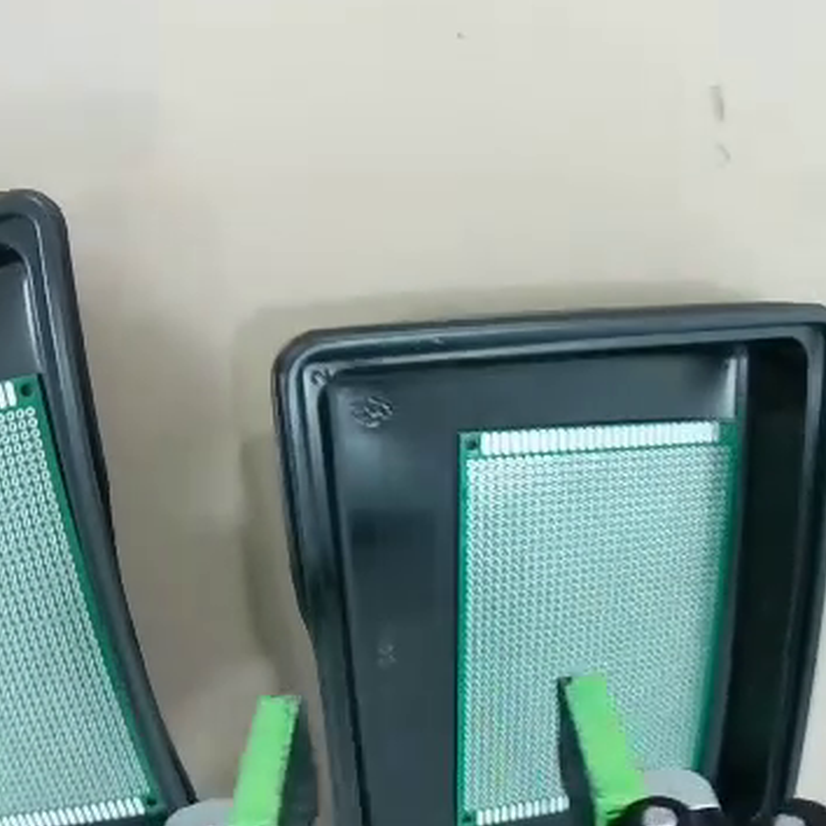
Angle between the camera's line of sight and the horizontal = 73 degrees
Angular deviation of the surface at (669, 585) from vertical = 87 degrees
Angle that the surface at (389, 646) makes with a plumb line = 89 degrees
